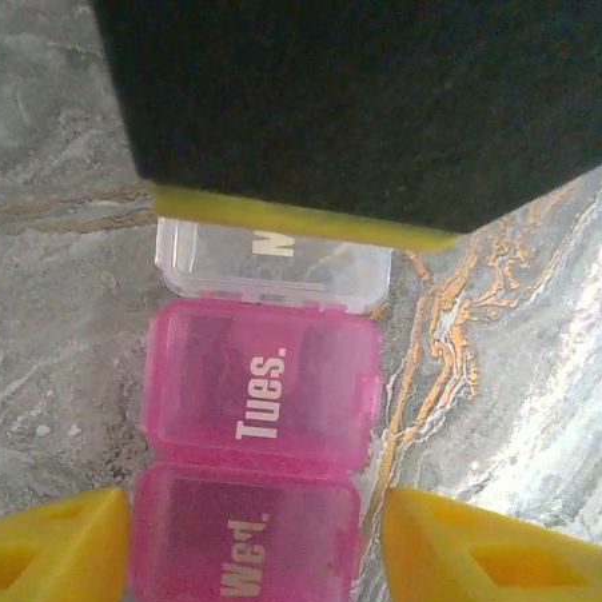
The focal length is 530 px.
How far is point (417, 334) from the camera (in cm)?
11.2
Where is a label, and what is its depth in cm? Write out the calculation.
Position in the image: (239, 577)
Opposite edges: (240, 596), (247, 522)
Size in the image = √((247 - 240)² + (596 - 522)²) = 74 px
Real size ≈ 1.4 cm
Distance = focal length · real size / size in the image = 530 · 1.4 / 74 = 10.0 cm
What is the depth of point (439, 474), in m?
0.113
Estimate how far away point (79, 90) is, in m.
0.110
